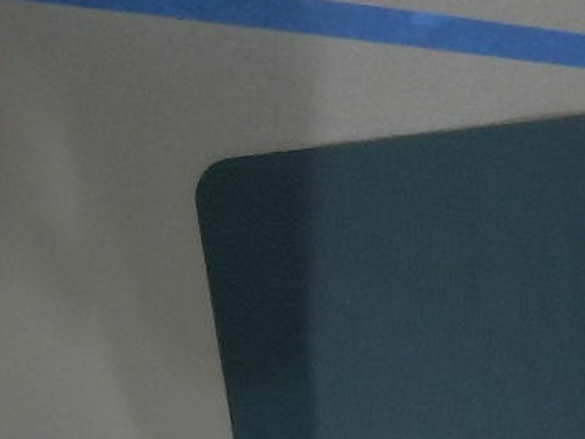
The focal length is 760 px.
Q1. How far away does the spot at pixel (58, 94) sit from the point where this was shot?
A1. around 22.3 centimetres

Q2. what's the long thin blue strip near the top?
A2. looks like blue tape

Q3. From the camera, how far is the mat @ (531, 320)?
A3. around 24.9 centimetres

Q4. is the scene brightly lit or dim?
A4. It's dim, with soft shadows across the scene.

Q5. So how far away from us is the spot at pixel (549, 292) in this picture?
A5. around 24.8 centimetres

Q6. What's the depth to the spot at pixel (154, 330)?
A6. around 23.7 centimetres

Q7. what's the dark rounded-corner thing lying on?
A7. It's lying on a plain grey-beige surface.

